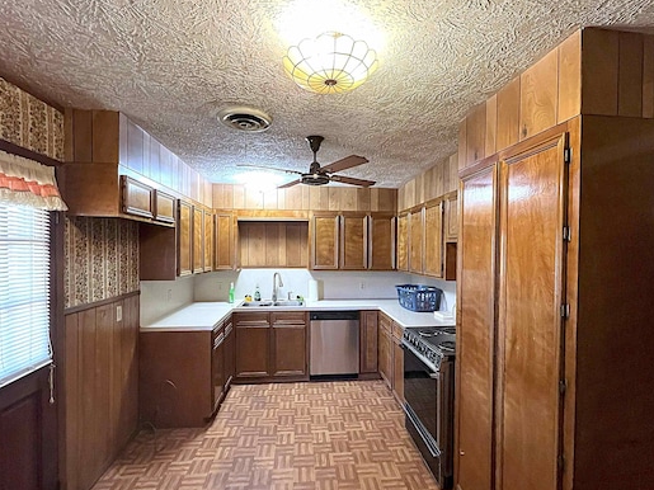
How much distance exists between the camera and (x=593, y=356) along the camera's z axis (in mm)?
1368

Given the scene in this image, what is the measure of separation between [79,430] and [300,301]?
8.95ft

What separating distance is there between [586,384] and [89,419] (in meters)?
2.76

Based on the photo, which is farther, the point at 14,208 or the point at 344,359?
the point at 344,359

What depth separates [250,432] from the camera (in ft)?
10.4

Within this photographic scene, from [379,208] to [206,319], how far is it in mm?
2466

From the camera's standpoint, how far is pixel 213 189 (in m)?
4.64

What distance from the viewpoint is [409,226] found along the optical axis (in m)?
4.24

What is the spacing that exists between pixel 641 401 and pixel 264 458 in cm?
237

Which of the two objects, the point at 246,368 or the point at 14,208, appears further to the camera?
the point at 246,368

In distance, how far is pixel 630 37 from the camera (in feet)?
4.56

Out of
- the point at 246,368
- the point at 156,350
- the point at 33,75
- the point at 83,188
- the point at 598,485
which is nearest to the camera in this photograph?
the point at 598,485

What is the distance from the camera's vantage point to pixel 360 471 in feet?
8.47

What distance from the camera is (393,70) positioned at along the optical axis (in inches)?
67.4

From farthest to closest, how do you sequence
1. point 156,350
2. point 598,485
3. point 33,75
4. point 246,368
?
point 246,368
point 156,350
point 33,75
point 598,485

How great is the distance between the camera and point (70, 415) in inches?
87.2

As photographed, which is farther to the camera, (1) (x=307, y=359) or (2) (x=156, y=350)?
(1) (x=307, y=359)

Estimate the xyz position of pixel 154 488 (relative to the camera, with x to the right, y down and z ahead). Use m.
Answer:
(-1.12, 1.58, 2.41)

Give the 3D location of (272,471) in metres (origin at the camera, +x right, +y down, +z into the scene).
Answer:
(-0.38, 1.59, 2.59)

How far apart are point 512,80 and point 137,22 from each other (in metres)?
1.59

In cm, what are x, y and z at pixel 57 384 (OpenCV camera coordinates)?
(-152, 79, 213)

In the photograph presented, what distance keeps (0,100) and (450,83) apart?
2.08 metres

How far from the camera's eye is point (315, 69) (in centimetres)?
145
